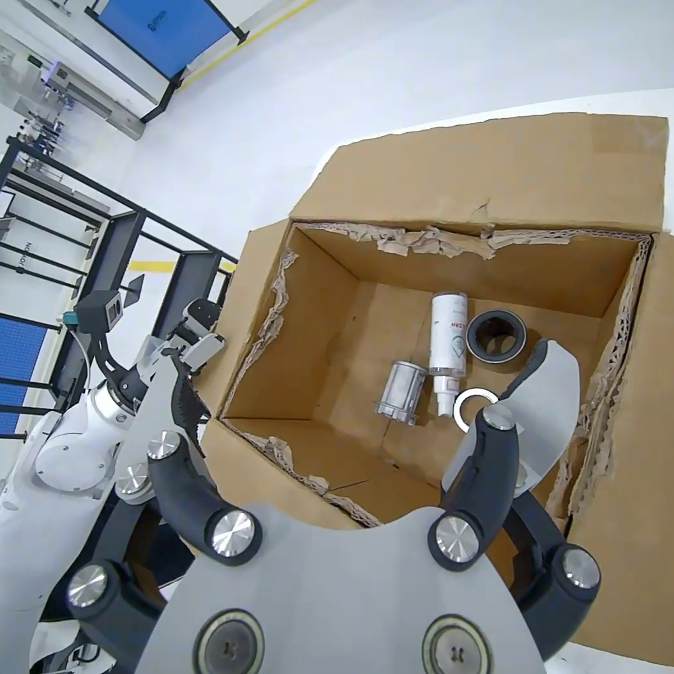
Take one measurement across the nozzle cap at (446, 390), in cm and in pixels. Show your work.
Physical span ≈ 4.4 cm
Edges: (446, 375), (446, 416)
Span in the image = 416 − 375 = 41 px
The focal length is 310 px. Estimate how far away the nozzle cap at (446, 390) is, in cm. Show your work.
Distance from the camera = focal length × physical span ÷ span in the image = 310 × 4.4 ÷ 41 = 33.3 cm
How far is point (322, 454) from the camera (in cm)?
31.7
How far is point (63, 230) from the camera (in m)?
2.862
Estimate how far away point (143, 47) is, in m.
2.974
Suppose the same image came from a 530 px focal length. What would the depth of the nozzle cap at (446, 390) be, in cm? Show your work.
Distance from the camera = focal length × physical span ÷ span in the image = 530 × 4.4 ÷ 41 = 56.9 cm
